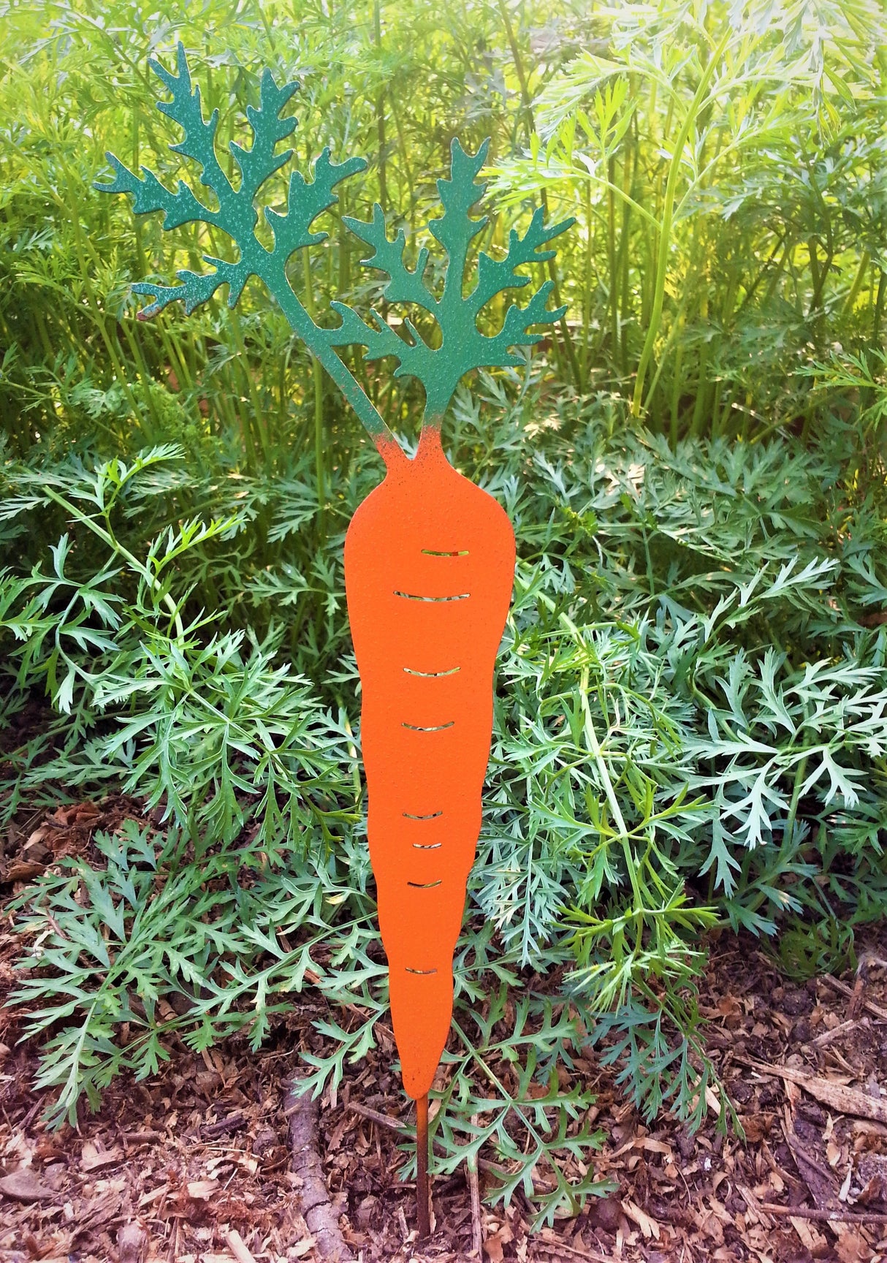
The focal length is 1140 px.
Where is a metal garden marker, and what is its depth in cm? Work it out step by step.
Location: (395, 531)
Opposite edges: (289, 88), (421, 1229)
Size in pixels = √((421 − 289)² + (1229 − 88)²) = 1149 px
True size ≈ 38.7 cm
Distance from the camera = focal length × true size ÷ size in pixels = 1140 × 38.7 ÷ 1149 = 38.4 cm
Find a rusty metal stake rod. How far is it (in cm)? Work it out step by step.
Location: (421, 1169)
Opposite edges: (421, 1096), (423, 1240)
Size in pixels = √((423 − 421)² + (1240 − 1096)²) = 144 px
True size ≈ 5.5 cm
Distance from the camera = focal length × true size ÷ size in pixels = 1140 × 5.5 ÷ 144 = 43.5 cm
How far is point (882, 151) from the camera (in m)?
0.591
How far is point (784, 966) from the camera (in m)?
0.555
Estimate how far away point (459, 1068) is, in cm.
48.6
